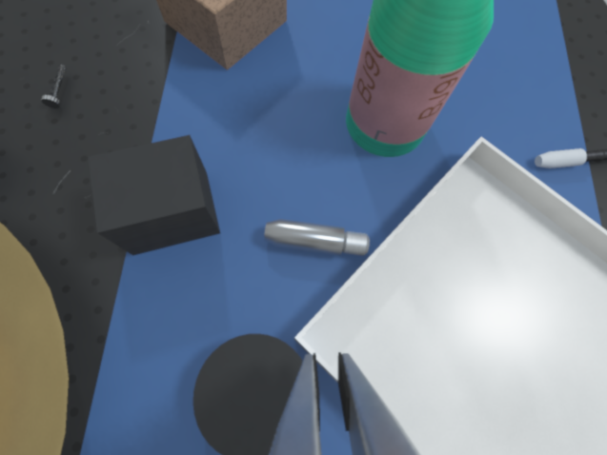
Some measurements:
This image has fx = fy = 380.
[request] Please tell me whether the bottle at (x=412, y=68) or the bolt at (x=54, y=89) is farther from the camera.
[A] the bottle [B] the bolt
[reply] B
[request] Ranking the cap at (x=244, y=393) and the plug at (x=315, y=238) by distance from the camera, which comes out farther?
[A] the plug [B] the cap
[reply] A
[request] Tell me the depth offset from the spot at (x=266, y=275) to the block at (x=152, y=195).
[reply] -3.1 cm.
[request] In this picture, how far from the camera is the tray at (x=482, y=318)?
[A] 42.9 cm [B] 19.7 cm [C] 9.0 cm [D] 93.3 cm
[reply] B
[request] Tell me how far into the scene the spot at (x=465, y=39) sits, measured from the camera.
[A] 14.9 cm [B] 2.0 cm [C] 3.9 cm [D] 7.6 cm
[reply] A
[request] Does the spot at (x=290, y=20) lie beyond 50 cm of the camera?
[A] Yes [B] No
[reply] B
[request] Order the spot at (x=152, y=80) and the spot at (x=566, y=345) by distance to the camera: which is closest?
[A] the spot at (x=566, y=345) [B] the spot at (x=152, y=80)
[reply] A
